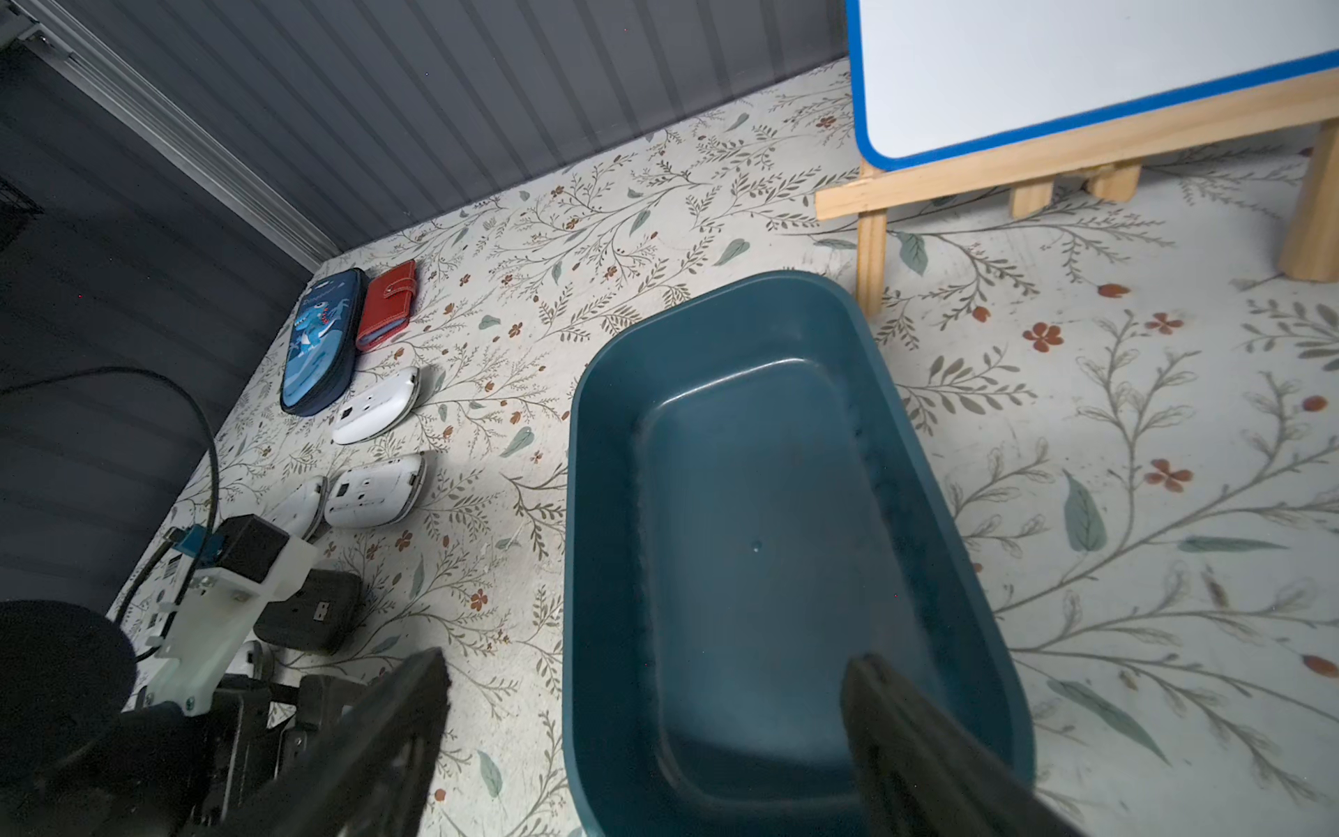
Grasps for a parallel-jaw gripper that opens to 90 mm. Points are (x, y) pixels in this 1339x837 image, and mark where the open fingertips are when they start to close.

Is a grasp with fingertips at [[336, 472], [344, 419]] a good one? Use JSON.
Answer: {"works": false, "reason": "slips"}

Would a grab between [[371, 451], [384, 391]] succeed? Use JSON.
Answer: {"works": true}

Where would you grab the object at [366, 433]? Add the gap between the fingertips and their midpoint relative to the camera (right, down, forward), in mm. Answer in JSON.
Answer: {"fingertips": [[395, 440], [422, 369]], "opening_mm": 78, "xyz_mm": [-240, -7, 470]}

